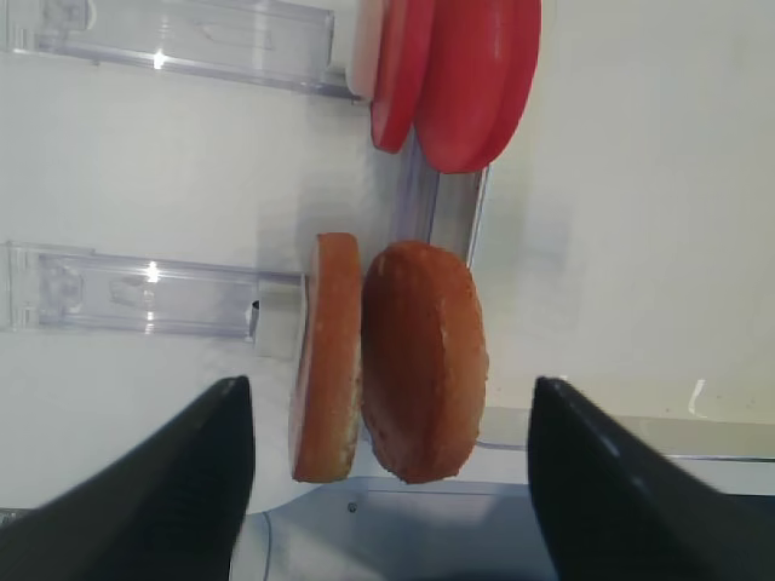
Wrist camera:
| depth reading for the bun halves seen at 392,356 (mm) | 236 |
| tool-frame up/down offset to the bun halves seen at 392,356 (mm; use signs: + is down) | 50 |
